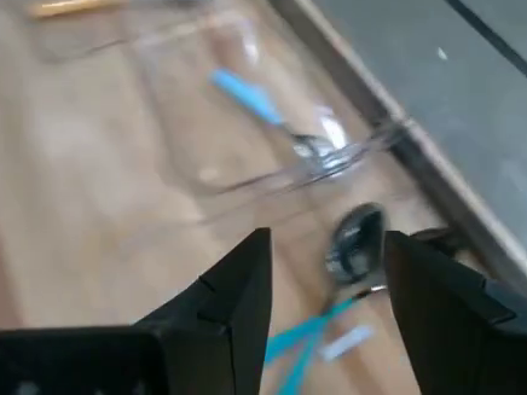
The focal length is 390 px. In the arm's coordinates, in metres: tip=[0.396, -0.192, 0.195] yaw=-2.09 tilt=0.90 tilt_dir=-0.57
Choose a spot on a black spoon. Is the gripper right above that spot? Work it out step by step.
Black spoon: at (353, 247)
Spot straight below the gripper: (296, 344)
Offset right in the picture ≈ 0.045 m
Offset up in the picture ≈ 0.073 m
Picture right, in the arm's axes = (cos(yaw), sin(yaw)) = (cos(-2.09), sin(-2.09)) = (-0.496, -0.868)
Picture up, in the arm's axes = (-sin(yaw), cos(yaw)) = (0.868, -0.496)
Move = offset right * picture right + offset up * picture up = 0.045 * (-0.496, -0.868) + 0.073 * (0.868, -0.496) = (0.041, -0.075) m
New position = tip + move = (0.396, -0.192) + (0.041, -0.075) = (0.437, -0.267) m
Length of the move = sqrt(0.041^2 + (-0.075)^2) = 0.085 m
Lined up (within 0.02 m)? 0.085 >= 0.02, so no
